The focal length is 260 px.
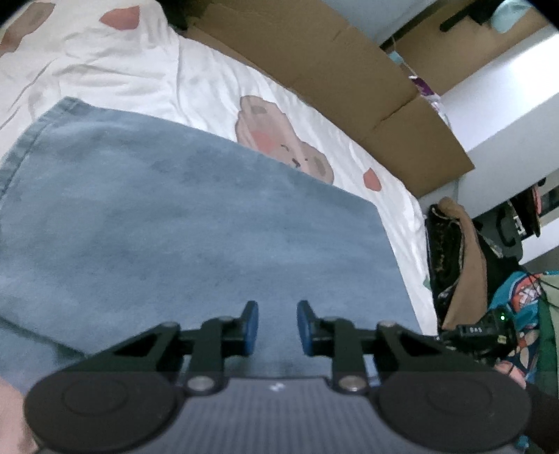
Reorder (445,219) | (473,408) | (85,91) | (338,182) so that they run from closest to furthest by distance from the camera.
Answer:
1. (473,408)
2. (85,91)
3. (338,182)
4. (445,219)

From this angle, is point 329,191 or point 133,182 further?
point 329,191

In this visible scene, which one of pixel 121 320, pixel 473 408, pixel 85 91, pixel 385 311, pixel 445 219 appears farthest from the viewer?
pixel 445 219

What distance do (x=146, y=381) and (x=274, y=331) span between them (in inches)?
6.00

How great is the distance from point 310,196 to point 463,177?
545 mm

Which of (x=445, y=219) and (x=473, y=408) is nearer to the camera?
(x=473, y=408)

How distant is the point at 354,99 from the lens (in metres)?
0.503

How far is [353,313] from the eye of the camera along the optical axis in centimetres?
26.4

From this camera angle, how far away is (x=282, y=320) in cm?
21.1

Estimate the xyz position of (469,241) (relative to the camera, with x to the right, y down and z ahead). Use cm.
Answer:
(41.0, -1.6, 44.4)

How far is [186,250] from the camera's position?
0.611ft

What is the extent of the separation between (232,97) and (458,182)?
2.027 ft

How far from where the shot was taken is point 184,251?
184 millimetres

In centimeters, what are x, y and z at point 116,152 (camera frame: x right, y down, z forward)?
(-12.6, -7.6, 16.8)

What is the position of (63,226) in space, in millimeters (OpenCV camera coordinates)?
(-139, -15, 128)

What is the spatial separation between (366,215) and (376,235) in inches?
1.36

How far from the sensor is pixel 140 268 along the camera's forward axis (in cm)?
15.7

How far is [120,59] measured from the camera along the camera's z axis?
22.4 cm

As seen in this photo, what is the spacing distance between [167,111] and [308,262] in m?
0.230

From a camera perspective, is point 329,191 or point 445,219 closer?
point 329,191

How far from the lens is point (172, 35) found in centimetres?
29.1

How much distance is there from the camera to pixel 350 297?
275 millimetres

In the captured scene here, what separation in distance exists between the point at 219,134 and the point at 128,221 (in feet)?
0.558
